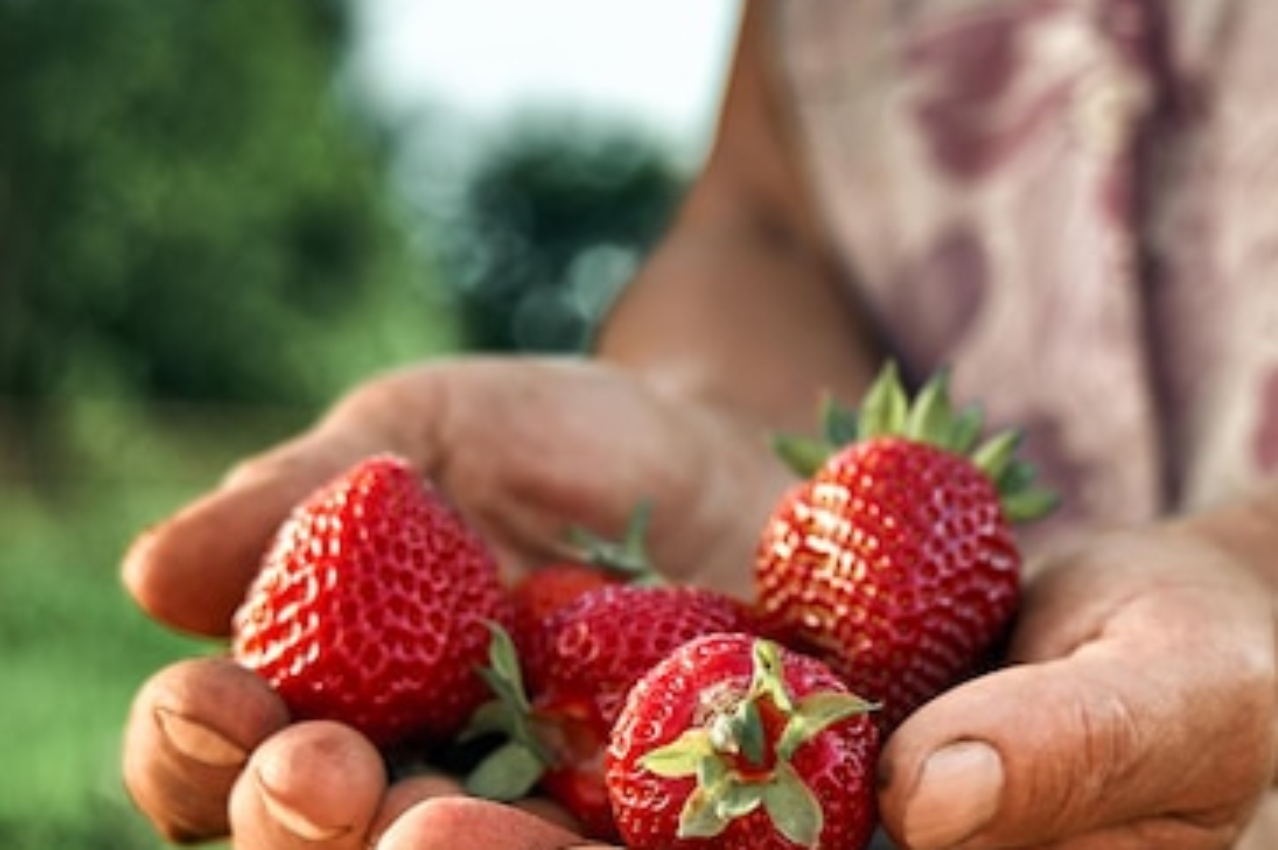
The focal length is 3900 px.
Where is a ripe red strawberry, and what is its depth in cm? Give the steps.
Position in the image: (898, 543)
Edges: (884, 725), (940, 376)
Apparent size = √((940 - 884)² + (725 - 376)²) = 353 px
Physical size ≈ 5.0 cm
Depth = focal length · physical size / apparent size = 3900 · 5.0 / 353 = 55.2 cm
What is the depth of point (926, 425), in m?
0.577
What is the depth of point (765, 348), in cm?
64.6
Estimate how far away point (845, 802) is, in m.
0.506
